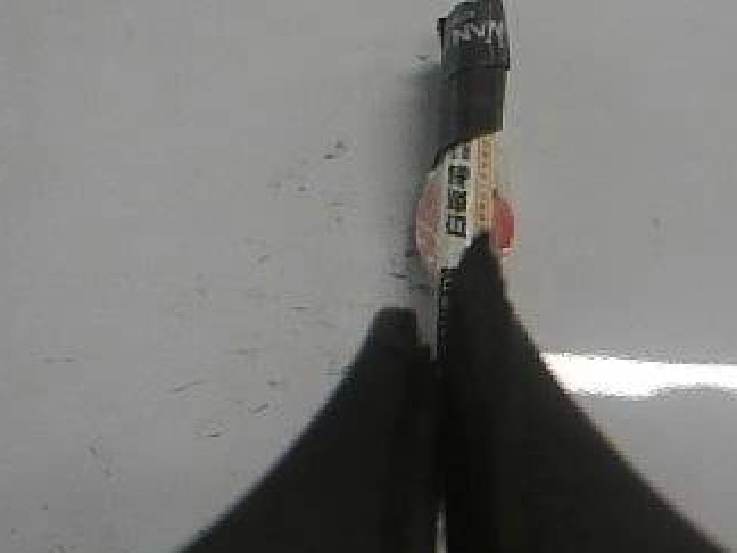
As seen in the photo, which lies farther from the camera: the spot at pixel <412, 331> or the spot at pixel <278, 349>?

spot at pixel <278, 349>

Could you estimate how far the spot at pixel <1, 499> is from the camera, in m?

0.344

Are the camera and the spot at pixel <599, 358> separated by more than 0.18m?

yep

Range to the spot at pixel <199, 158>, in m?

0.353

the depth at the spot at pixel <590, 319>, in m?

0.339

Could you estimate how far the spot at pixel <699, 89> is from the camera, in m?

0.345

